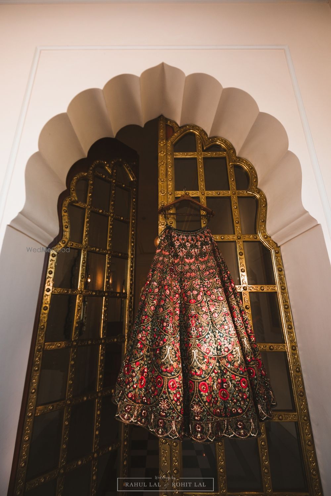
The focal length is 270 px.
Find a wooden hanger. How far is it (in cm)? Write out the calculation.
Position in the image: (186, 199)
Edges: (159, 208), (212, 210)
Size in pixels = sqrt((212 - 159)^2 + (210 - 208)^2) = 53 px
Real size ≈ 36.6 cm
Distance from the camera = focal length * real size / size in pixels = 270 * 36.6 / 53 = 186.5 cm
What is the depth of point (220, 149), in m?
2.066
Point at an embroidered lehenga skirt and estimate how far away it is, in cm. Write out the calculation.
Position in the image: (192, 349)
Edges: (181, 231), (201, 441)
Size in pixels = sqrt((201 - 181)^2 + (441 - 231)^2) = 211 px
Real size ≈ 113.4 cm
Distance from the camera = focal length * real size / size in pixels = 270 * 113.4 / 211 = 145.1 cm
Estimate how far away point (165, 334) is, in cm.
145.0
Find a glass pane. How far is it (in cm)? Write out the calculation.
Position in the image: (285, 457)
Edges: (279, 422), (291, 490)
Size in pixels = sqrt((291 - 279)^2 + (490 - 422)^2) = 69 px
Real size ≈ 39.7 cm
Distance from the camera = focal length * real size / size in pixels = 270 * 39.7 / 69 = 155.3 cm
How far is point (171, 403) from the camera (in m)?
1.322
